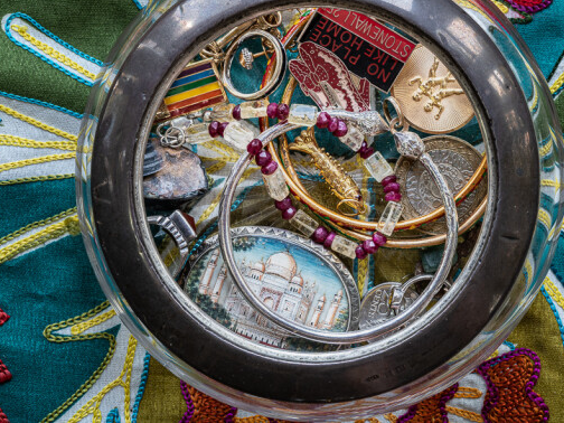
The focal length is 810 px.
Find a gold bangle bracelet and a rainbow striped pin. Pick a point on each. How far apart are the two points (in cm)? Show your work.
Gold bangle bracelet: pixel (334, 214), depth ≈ 23.4 cm
Rainbow striped pin: pixel (194, 90), depth ≈ 22.7 cm
Difference across the image ≈ 5.2 cm
Depth difference = 23.4 - 22.7 = 0.7 cm
Straight-line distance = sqrt(difference across the image^2 + depth difference^2) = sqrt(5.2^2 + 0.7^2) = 5.2 cm
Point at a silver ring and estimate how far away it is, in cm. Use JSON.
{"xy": [311, 331], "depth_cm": 22.1}
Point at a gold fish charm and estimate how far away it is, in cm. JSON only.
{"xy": [331, 174], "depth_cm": 23.4}
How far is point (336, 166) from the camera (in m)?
0.235
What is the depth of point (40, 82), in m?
0.262
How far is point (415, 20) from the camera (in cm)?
21.4
